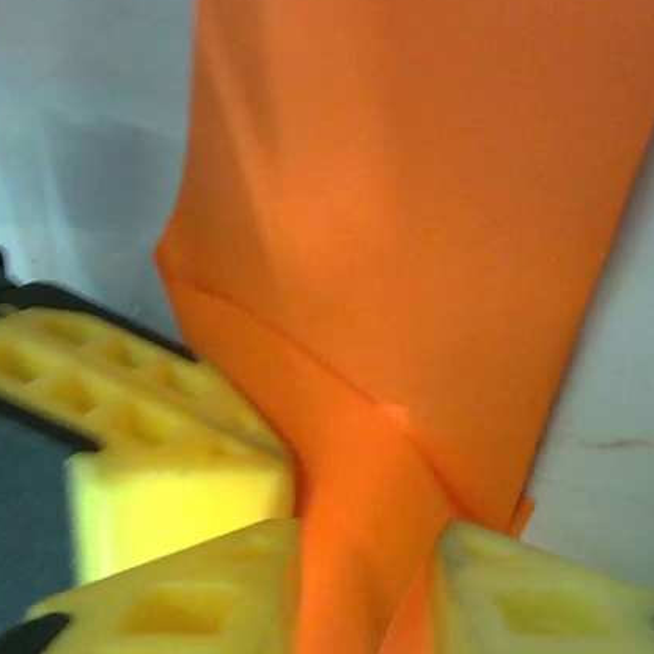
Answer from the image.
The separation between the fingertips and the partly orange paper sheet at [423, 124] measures 0.066 meters.
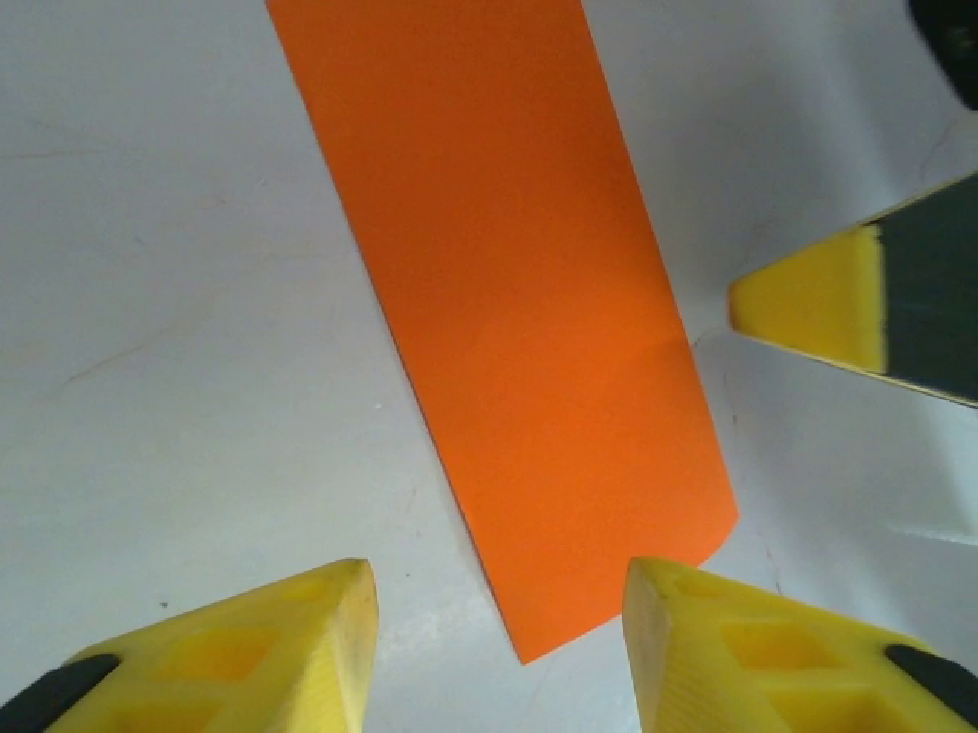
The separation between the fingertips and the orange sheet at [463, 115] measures 0.138 meters.
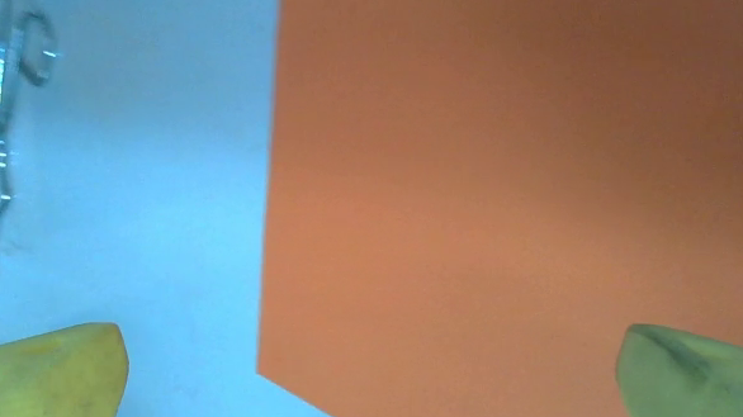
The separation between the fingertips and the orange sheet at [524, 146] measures 0.091 meters.
